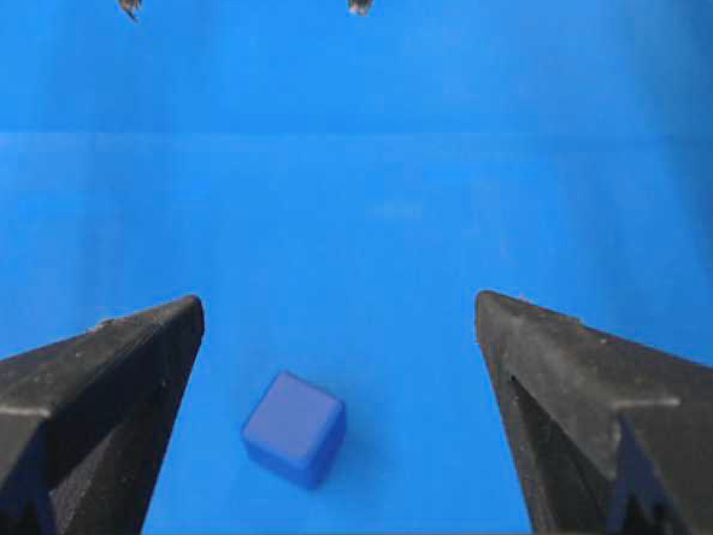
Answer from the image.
please estimate depth for the surface at (434, 257)
[cm] Just the number. 47.5
Estimate depth: the surface at (596, 96). [cm] Just the number. 54.8
Is the surface at (617, 263) in excess of 100 cm from the lens? True or false? false
Give me the range from the camera to the surface at (705, 178). [cm] Just the number. 51.3
Camera distance of the surface at (94, 122), in cm? Just the number. 52.6
dist the surface at (434, 257) to the surface at (596, 96), in cm? Just the number. 18.0
From the camera, how far is the surface at (365, 104), in cm? Just the number. 54.3
